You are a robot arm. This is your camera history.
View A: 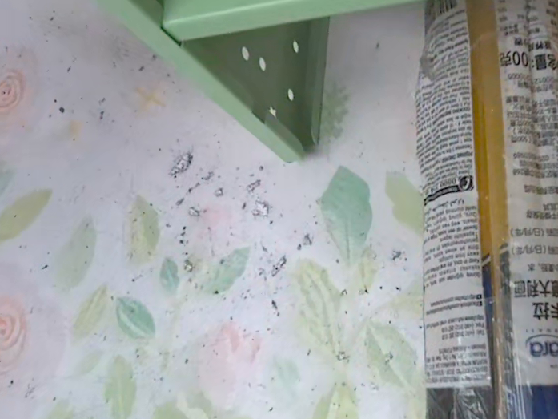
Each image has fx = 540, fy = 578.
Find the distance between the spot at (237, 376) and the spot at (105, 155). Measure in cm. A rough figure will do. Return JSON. {"estimate_cm": 18}
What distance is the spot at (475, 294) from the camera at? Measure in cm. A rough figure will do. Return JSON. {"estimate_cm": 22}
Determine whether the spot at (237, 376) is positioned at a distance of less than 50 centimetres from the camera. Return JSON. {"estimate": true}
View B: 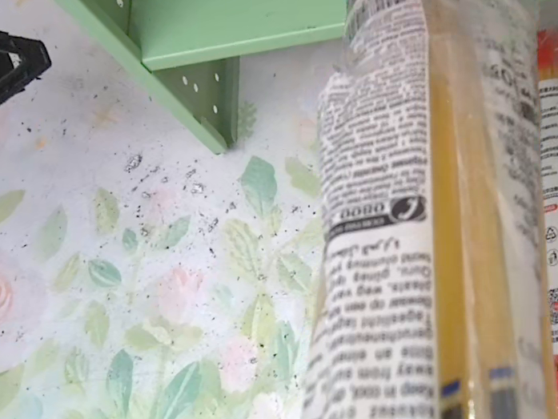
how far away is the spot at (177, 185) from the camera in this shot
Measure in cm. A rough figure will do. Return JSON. {"estimate_cm": 51}
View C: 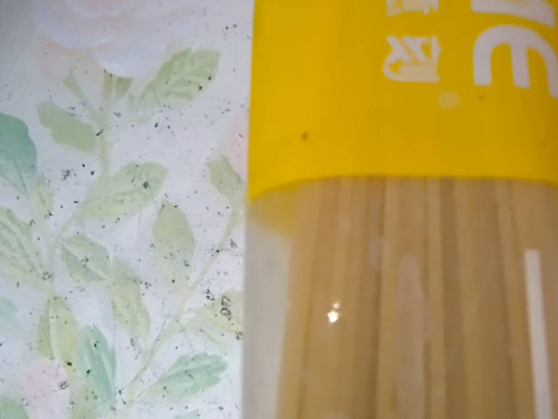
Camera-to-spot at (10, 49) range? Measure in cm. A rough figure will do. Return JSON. {"estimate_cm": 40}
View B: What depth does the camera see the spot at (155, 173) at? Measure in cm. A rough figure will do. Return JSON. {"estimate_cm": 52}
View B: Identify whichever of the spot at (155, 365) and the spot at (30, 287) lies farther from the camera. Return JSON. {"estimate": "spot at (30, 287)"}
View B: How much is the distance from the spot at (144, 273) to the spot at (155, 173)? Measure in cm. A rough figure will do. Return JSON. {"estimate_cm": 8}
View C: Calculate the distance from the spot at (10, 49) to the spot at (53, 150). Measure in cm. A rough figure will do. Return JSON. {"estimate_cm": 7}
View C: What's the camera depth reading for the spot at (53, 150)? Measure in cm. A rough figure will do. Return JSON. {"estimate_cm": 38}
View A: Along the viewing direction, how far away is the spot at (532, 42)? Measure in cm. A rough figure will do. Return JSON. {"estimate_cm": 25}
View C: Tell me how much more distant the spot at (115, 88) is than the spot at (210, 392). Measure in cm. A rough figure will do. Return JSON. {"estimate_cm": 5}
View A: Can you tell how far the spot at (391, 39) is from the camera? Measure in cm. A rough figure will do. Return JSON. {"estimate_cm": 33}
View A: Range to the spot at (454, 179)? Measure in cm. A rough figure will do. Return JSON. {"estimate_cm": 24}
